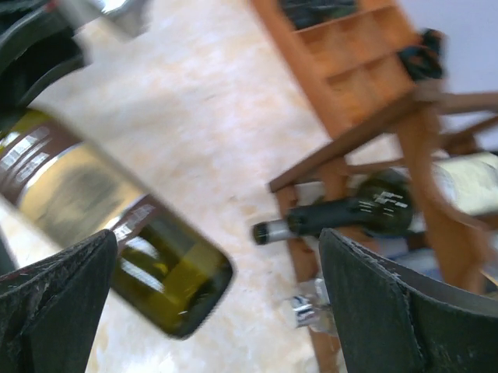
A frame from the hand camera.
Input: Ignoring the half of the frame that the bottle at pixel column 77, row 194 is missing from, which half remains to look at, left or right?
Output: left
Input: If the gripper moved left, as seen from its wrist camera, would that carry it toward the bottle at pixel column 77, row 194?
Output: yes
